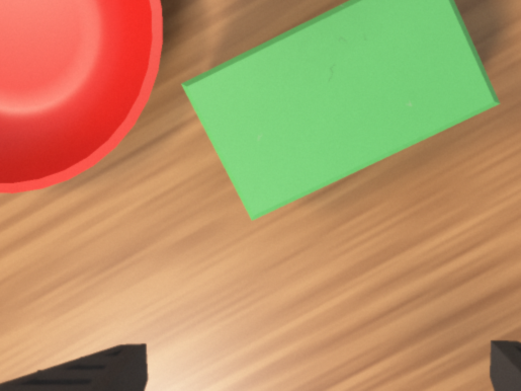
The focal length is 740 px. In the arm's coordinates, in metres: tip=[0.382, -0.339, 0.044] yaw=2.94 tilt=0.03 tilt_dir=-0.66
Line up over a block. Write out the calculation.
Block: pixel (342, 90)
Going straight down, the gripper lands at: (326, 215)
Error right in the picture ≈ 0.005 m
Error up in the picture ≈ 0.045 m
Picture right, in the arm's axes = (cos(yaw), sin(yaw)) = (cos(2.94), sin(2.94)) = (-0.980, 0.200)
Picture up, in the arm's axes = (-sin(yaw), cos(yaw)) = (-0.200, -0.980)
Move = error right * picture right + error up * picture up = 0.005 * (-0.980, 0.200) + 0.045 * (-0.200, -0.980) = (-0.014, -0.043) m
Goal = tip + move = (0.382, -0.339) + (-0.014, -0.043) = (0.368, -0.382) m
Length of the move = sqrt((-0.014)^2 + (-0.043)^2) = 0.045 m
Lined up to begin with (within 0.02 m)? 0.045 >= 0.02, so no
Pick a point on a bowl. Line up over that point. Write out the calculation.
Bowl: pixel (19, 41)
Going straight down, the gripper lands at: (326, 215)
Error right in the picture ≈ -0.094 m
Error up in the picture ≈ 0.057 m
Picture right, in the arm's axes = (cos(yaw), sin(yaw)) = (cos(2.94), sin(2.94)) = (-0.980, 0.200)
Picture up, in the arm's axes = (-sin(yaw), cos(yaw)) = (-0.200, -0.980)
Move = error right * picture right + error up * picture up = -0.094 * (-0.980, 0.200) + 0.057 * (-0.200, -0.980) = (0.081, -0.075) m
Goal = tip + move = (0.382, -0.339) + (0.081, -0.075) = (0.463, -0.414) m
Length of the move = sqrt(0.081^2 + (-0.075)^2) = 0.110 m
Lined up to begin with (within 0.02 m)? 0.110 >= 0.02, so no
